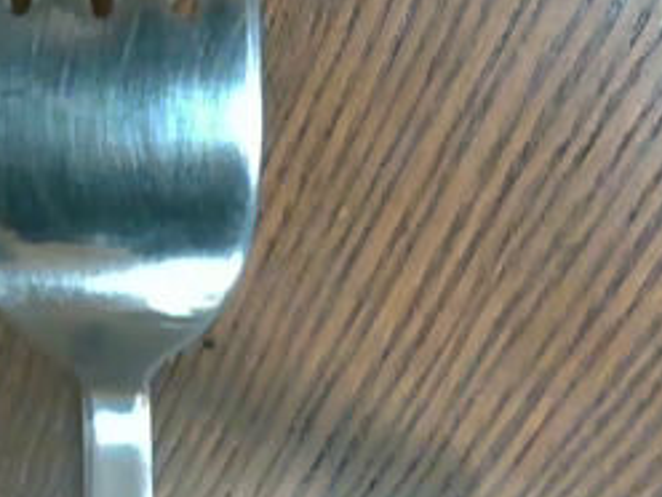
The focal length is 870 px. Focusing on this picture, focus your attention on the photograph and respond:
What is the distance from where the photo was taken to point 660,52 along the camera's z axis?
9.3 cm

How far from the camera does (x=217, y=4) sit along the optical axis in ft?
0.250

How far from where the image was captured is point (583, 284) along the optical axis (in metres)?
0.104

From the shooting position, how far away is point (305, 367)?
10.3 centimetres

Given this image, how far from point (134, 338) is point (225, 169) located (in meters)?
0.020

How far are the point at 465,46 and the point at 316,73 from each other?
15mm

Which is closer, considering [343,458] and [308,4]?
[308,4]

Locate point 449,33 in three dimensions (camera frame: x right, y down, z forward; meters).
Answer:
(0.011, -0.021, 0.089)

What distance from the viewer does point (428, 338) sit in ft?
0.340

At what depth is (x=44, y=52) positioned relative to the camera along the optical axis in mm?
73

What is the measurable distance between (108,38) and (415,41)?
3.1 cm

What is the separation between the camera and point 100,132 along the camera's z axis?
74 millimetres

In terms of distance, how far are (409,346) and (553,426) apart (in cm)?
2.3

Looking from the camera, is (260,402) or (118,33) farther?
(260,402)

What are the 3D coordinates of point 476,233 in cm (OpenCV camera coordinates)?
(1.5, -0.2, 9.9)

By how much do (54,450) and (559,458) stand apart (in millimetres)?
63

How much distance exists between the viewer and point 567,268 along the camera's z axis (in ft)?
0.336

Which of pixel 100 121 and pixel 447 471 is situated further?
pixel 447 471

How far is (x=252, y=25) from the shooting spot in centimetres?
7.7

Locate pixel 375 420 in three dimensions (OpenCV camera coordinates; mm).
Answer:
(5, 21, 108)
